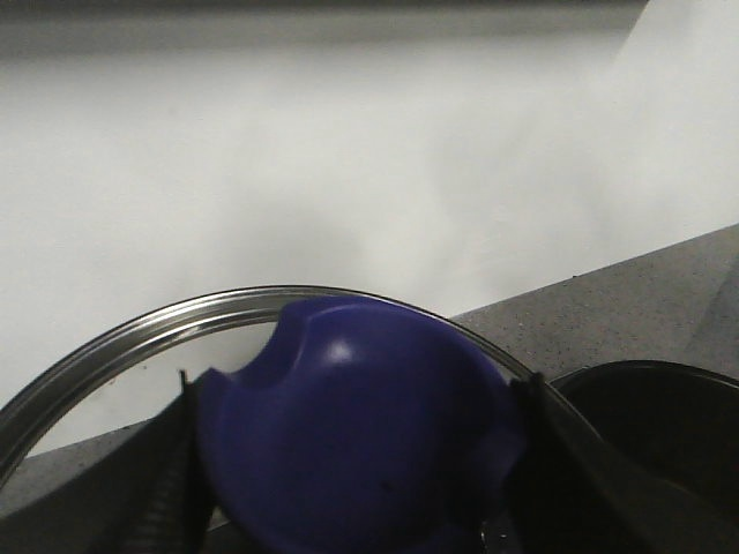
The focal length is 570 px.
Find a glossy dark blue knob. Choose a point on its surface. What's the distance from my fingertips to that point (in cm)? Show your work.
Where the fingertips would meet: at (368, 415), depth ≈ 11.6 cm
Glossy dark blue knob: at (367, 435), depth ≈ 10.7 cm
Ahead = object depth - fingertip depth = 10.7 - 11.6 = -0.9 cm
Right of the fingertips ≈ 0.0 cm
Down from the fingertips ≈ 0.1 cm
Distance = √(ahead² + right² + down²) = √((-0.9)² + 0.0² + 0.1²) = 0.9 cm
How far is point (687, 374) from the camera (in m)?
0.32
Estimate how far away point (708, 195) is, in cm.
65.9
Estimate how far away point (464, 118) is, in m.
0.41
